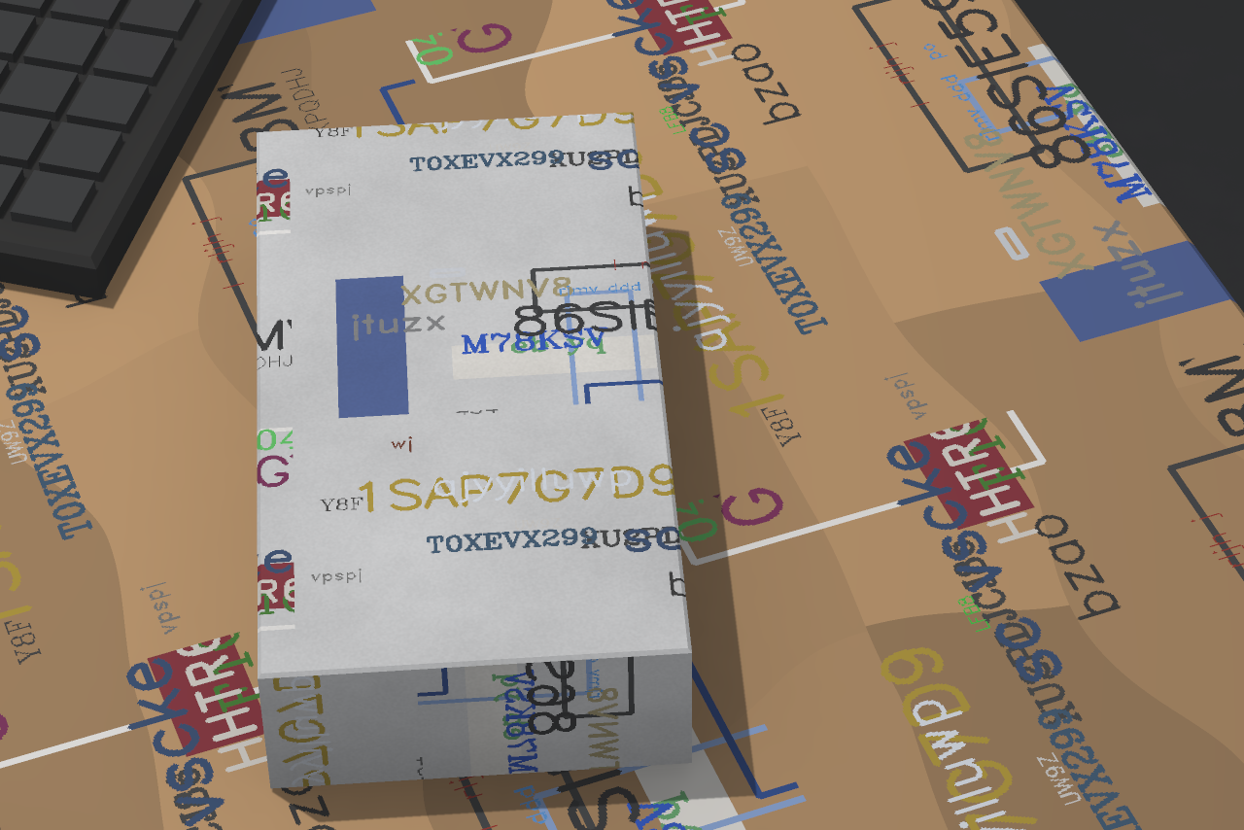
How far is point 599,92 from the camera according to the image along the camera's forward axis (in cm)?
100.7

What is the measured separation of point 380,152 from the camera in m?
0.934

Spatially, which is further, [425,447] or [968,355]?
[968,355]

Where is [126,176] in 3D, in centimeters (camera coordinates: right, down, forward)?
(-12.3, -5.9, 96.5)

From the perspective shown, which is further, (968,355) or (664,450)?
(968,355)

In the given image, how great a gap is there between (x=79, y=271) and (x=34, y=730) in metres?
0.138

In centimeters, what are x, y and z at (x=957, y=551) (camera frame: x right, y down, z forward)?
(7.7, 3.1, 88.9)

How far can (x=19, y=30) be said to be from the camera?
1.001 metres

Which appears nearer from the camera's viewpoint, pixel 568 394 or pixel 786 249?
pixel 568 394

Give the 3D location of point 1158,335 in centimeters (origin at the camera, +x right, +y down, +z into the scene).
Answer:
(13.0, -1.9, 93.9)

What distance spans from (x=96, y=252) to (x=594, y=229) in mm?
126

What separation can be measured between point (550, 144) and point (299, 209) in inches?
2.49

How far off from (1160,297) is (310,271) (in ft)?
0.685

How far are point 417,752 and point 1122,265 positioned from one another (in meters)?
0.234

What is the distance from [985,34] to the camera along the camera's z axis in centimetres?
102.2

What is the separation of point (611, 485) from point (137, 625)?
0.114 m

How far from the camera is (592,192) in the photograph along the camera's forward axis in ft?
3.027

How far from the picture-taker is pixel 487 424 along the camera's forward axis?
868 millimetres

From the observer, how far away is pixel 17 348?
37.06 inches

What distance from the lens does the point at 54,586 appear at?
2.904 ft

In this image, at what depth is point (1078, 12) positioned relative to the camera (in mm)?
2349
